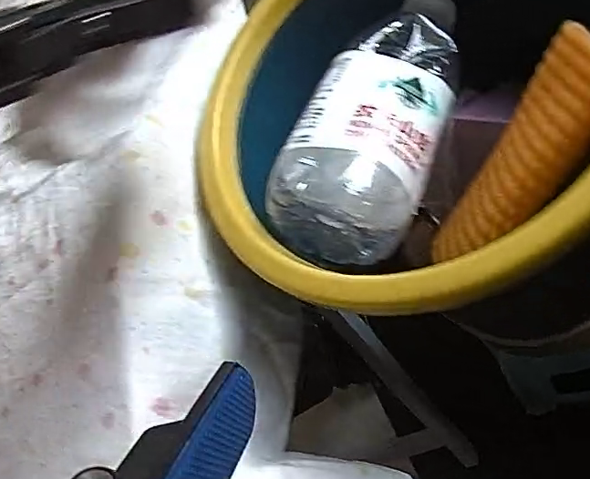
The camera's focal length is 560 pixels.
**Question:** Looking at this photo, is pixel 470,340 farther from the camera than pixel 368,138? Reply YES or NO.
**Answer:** YES

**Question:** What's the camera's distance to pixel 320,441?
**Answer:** About 36.4 inches

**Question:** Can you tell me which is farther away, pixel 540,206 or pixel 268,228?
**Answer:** Pixel 268,228

